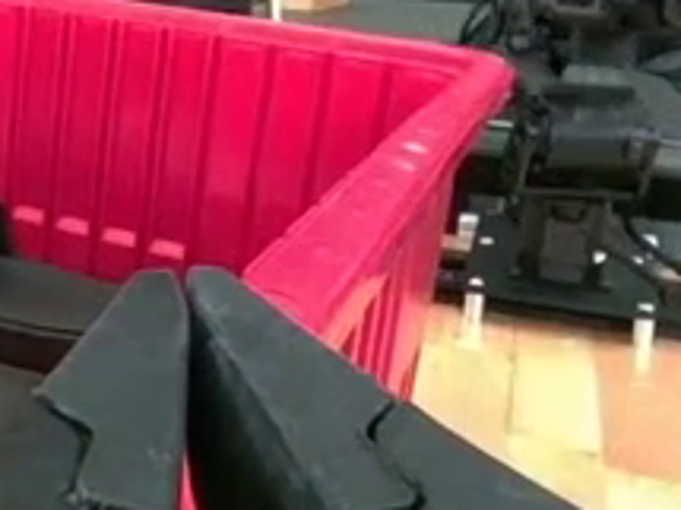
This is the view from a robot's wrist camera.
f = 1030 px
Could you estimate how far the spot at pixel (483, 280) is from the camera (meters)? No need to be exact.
around 0.79 meters

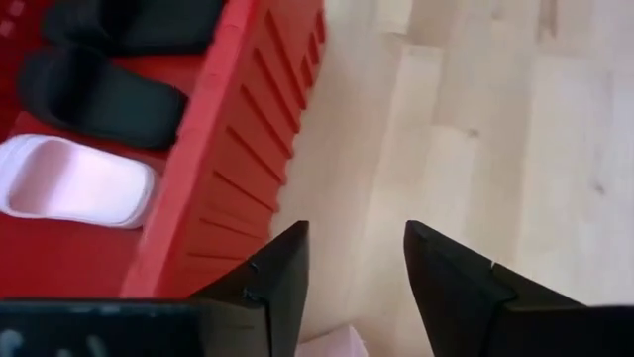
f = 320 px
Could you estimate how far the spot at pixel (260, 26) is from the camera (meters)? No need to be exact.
around 0.19 meters

